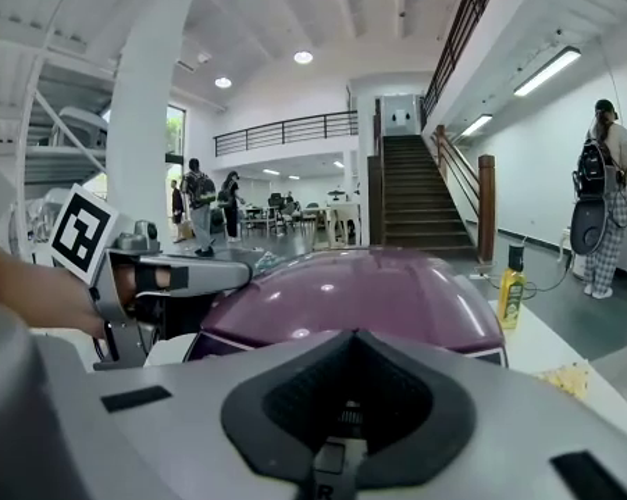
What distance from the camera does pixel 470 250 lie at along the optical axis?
219.3 centimetres

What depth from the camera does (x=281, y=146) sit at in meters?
6.662

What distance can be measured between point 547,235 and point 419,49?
22.046ft

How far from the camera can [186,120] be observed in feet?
20.213

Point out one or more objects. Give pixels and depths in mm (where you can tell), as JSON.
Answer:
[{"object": "staircase", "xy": [414, 197], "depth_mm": 3177}, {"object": "backpack", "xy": [595, 189]}]

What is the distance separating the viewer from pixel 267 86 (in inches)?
249.91

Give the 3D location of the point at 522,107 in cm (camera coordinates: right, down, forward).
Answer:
(330.1, -232.3, 187.5)

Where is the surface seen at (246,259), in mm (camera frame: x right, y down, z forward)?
(-1074, 152, 3418)

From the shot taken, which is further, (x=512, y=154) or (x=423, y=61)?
(x=423, y=61)

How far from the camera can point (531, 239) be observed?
2.256m

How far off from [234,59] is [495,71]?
760.1cm

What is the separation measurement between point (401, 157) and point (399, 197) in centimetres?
164.9

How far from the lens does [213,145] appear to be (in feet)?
24.251

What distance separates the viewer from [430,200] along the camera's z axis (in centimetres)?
302.2

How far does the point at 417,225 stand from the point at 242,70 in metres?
8.085

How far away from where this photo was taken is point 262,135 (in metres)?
6.849

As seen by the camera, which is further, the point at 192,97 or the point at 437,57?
the point at 192,97

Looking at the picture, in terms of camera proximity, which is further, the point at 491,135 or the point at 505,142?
the point at 491,135
